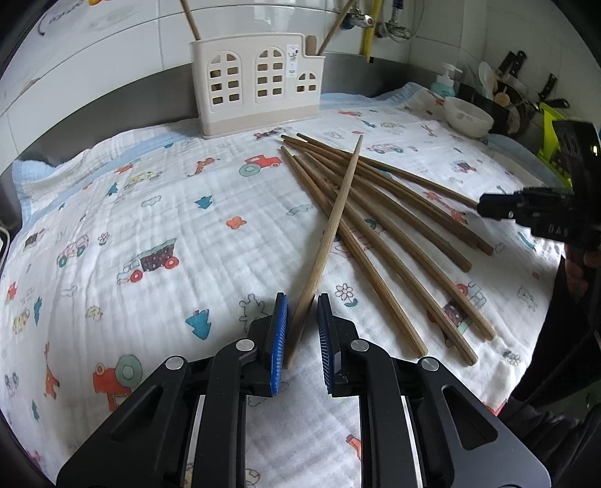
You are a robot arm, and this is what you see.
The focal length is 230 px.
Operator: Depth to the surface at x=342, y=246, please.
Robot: ~15.5 cm
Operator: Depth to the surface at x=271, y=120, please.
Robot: ~30.0 cm
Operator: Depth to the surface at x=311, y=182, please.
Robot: ~19.7 cm
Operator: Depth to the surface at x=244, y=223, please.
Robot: ~16.8 cm
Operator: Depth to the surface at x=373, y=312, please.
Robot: ~12.4 cm
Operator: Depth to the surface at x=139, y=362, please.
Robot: ~9.4 cm
